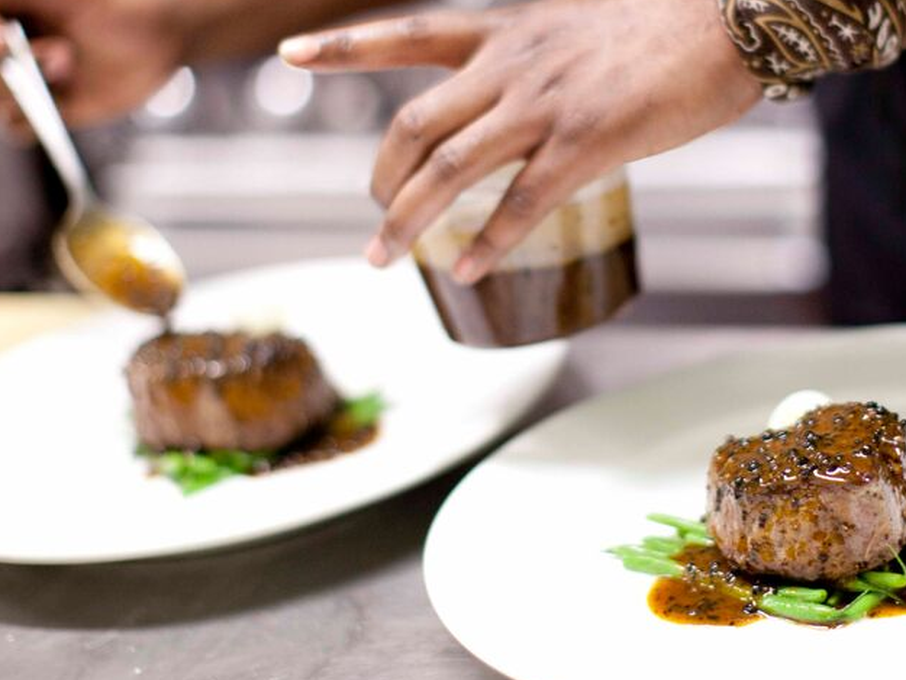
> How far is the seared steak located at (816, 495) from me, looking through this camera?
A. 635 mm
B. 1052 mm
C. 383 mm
A
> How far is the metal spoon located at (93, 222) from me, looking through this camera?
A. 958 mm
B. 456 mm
A
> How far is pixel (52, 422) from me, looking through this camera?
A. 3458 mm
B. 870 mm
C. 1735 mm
B
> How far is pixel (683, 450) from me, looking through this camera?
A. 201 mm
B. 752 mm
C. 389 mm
B
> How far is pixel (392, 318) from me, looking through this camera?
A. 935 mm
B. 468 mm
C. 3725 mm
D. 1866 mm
A
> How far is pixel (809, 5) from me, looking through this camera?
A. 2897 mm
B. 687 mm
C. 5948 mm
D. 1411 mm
B
